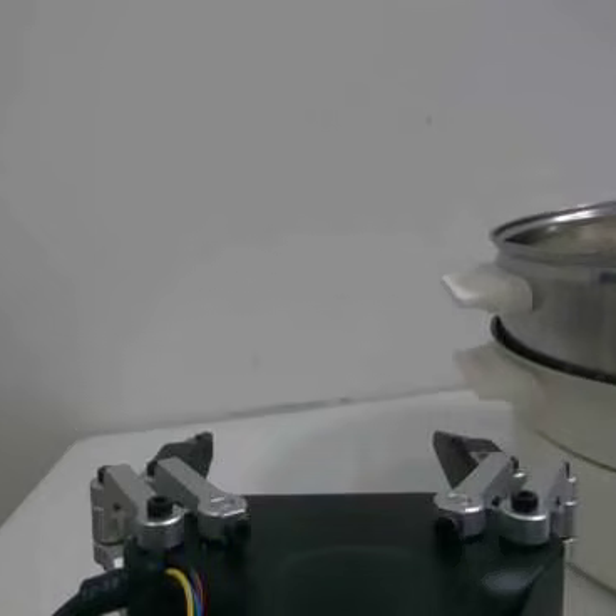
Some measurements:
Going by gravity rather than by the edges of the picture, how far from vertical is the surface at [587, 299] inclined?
about 1°

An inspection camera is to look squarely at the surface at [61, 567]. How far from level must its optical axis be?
about 90°

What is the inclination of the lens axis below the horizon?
about 15°

